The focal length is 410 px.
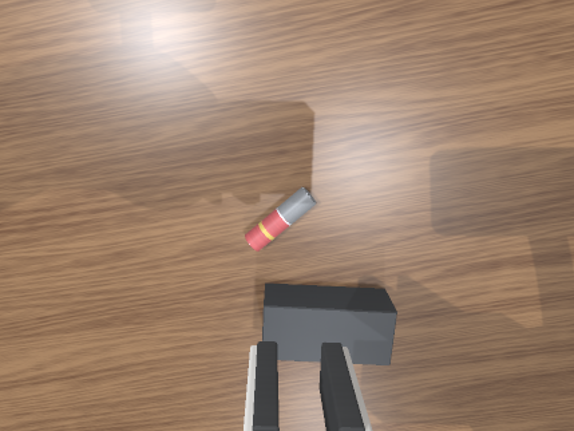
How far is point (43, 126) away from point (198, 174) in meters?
0.103

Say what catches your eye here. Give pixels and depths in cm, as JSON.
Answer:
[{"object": "battery", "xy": [280, 218], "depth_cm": 25.7}, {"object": "block", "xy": [329, 321], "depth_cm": 25.8}]

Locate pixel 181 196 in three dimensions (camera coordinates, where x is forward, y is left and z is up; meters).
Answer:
(0.266, 0.070, 0.013)

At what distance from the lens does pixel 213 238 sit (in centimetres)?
27.5

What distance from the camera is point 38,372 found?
0.305 metres

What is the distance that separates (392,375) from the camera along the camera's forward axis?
30.9 centimetres

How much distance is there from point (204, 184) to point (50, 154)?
0.101m

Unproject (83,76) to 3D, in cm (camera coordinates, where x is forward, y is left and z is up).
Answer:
(24.2, 12.5, 8.6)

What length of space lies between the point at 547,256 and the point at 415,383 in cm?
12.9

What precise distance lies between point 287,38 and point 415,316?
0.206 metres

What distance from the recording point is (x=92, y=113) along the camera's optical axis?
249 millimetres

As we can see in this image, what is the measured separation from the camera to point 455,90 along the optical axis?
24.9cm

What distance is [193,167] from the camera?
260 millimetres

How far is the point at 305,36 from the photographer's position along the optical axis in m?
0.238

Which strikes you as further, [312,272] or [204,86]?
[312,272]

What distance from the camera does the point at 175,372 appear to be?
30.6cm
